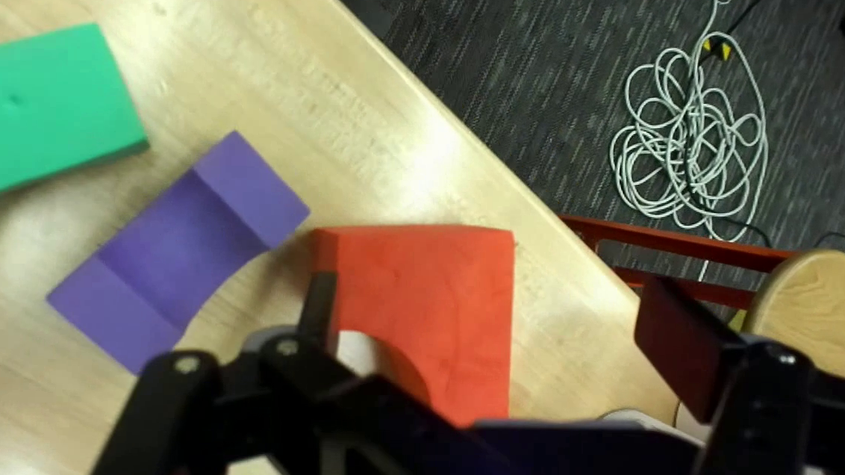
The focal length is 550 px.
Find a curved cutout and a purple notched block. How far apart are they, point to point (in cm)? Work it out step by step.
Curved cutout: pixel (428, 294), depth ≈ 20.1 cm
Purple notched block: pixel (181, 242), depth ≈ 17.7 cm
Offset across the image ≈ 8.4 cm
Depth offset = 20.1 − 17.7 = 2.4 cm
Straight-line distance = √(offset across the image² + depth offset²) = √(8.4² + 2.4²) = 8.7 cm
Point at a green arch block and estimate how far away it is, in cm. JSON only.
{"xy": [17, 114], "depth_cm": 15.5}
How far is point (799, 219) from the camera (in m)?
1.90
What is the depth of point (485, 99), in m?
1.40
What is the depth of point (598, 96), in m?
1.53
